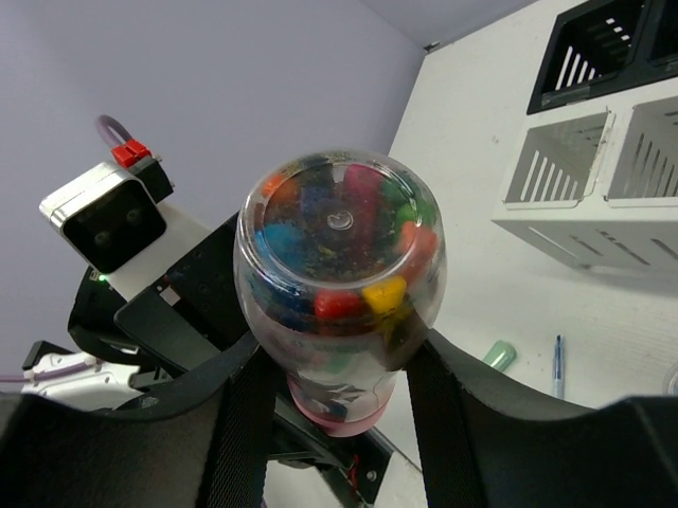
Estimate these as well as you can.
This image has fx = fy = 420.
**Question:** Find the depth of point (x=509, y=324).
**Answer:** 47.9 centimeters.

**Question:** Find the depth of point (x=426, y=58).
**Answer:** 88.0 centimeters.

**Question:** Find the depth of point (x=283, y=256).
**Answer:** 8.4 centimeters.

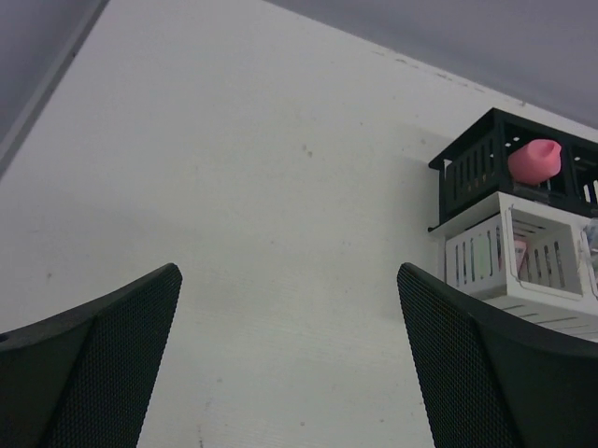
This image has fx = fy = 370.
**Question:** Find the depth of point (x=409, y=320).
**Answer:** 13.4 centimeters.

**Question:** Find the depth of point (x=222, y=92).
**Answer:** 46.9 centimeters.

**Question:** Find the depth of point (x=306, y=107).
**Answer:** 49.6 centimeters.

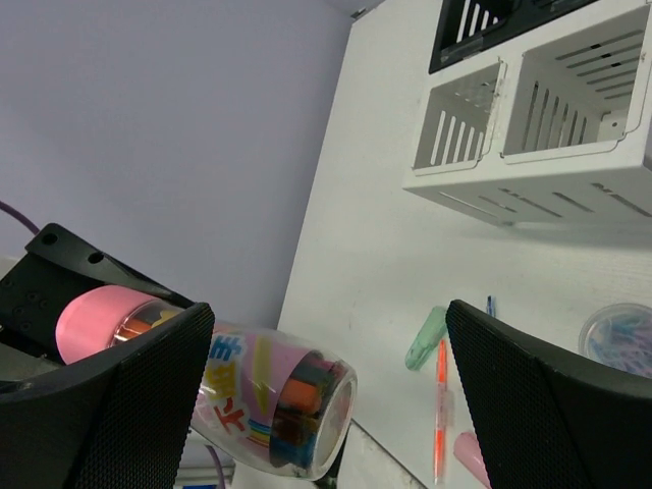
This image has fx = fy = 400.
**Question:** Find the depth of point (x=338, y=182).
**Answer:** 74.5 centimeters.

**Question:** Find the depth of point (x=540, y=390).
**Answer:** 8.5 centimeters.

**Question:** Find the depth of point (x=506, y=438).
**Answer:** 10.1 centimeters.

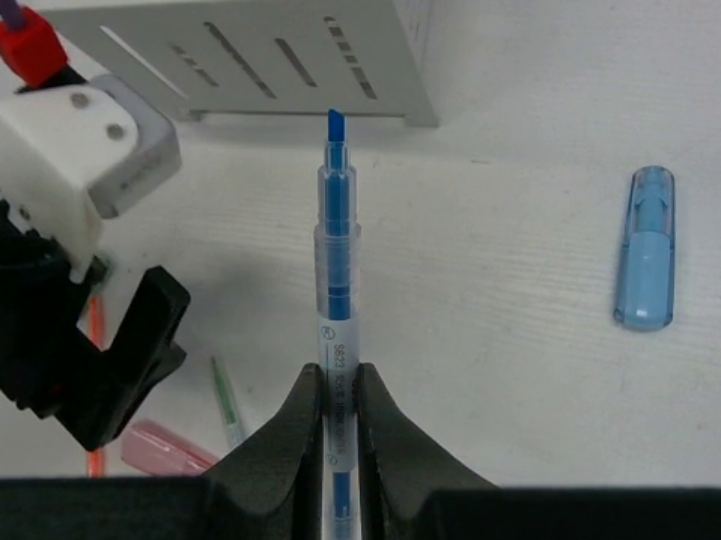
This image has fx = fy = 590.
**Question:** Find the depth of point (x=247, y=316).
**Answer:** 37.3 centimeters.

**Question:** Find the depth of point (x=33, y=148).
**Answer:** 19.9 centimeters.

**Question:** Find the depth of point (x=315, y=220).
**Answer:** 37.2 centimeters.

